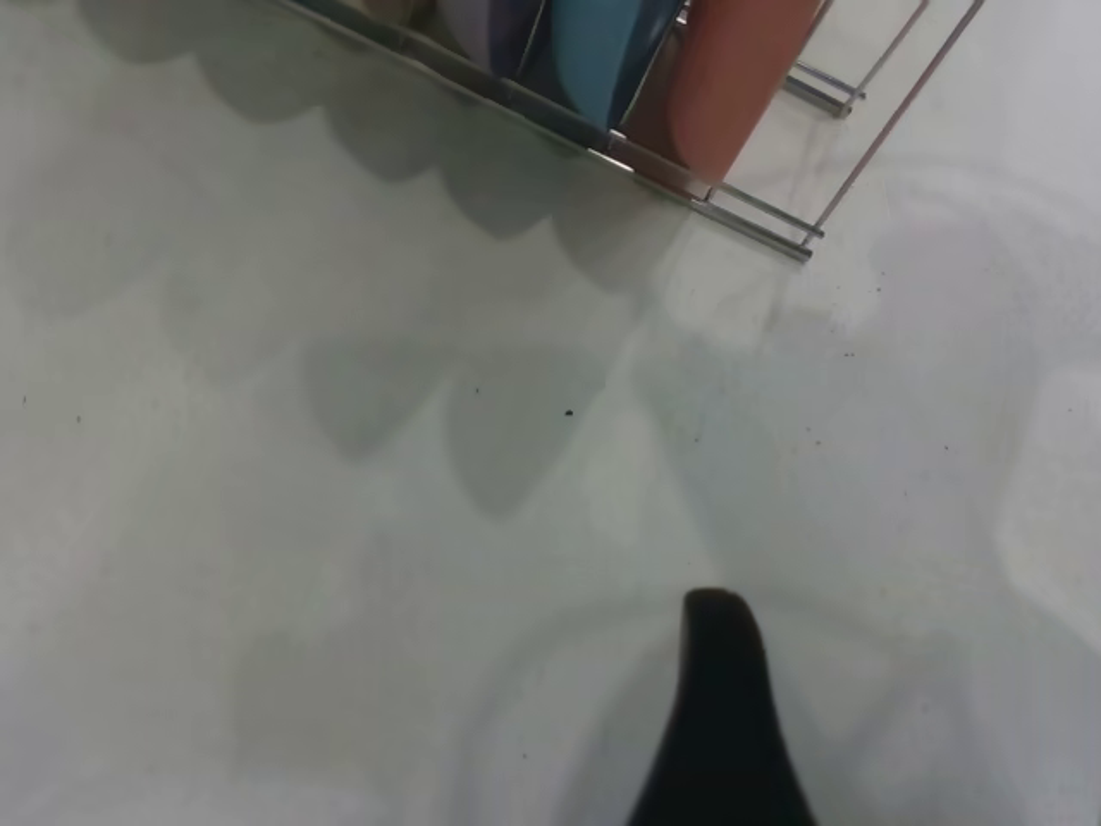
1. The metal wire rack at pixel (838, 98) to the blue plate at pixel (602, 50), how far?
17.8cm
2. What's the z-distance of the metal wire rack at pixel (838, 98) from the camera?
41.0cm
